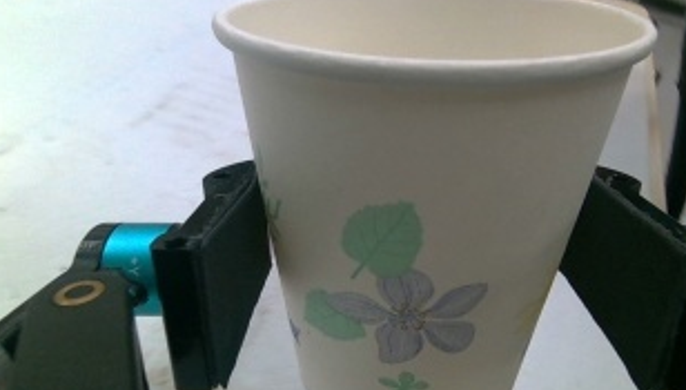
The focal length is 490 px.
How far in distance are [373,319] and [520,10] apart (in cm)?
7.0

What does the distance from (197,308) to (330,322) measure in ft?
0.076

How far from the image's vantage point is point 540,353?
17.8 centimetres

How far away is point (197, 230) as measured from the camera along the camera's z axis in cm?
7.6

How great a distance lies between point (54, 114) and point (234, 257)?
0.743 ft

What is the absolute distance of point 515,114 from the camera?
0.193ft

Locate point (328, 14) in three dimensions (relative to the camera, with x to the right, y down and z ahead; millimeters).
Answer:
(-3, -39, 103)

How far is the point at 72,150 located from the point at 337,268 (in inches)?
8.23

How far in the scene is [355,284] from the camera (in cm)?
7.8

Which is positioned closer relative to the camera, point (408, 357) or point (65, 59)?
point (408, 357)

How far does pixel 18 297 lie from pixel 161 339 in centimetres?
5.5

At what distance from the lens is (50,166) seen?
23.0 cm

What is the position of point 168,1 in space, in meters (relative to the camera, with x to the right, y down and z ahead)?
(-0.132, -0.147, 0.372)

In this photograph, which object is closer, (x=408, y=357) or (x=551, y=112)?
(x=551, y=112)

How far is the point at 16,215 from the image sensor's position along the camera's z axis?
0.680ft

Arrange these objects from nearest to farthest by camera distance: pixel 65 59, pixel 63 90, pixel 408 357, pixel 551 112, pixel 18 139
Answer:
pixel 551 112 < pixel 408 357 < pixel 18 139 < pixel 63 90 < pixel 65 59

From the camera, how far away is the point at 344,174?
6.7 cm

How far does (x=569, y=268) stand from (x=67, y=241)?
187 mm

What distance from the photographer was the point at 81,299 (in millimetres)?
67

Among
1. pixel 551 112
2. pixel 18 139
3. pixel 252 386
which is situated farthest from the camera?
pixel 18 139

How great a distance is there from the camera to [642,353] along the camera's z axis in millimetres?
73

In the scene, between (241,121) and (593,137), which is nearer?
(593,137)

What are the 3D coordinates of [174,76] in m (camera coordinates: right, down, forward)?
(-0.100, -0.071, 0.295)
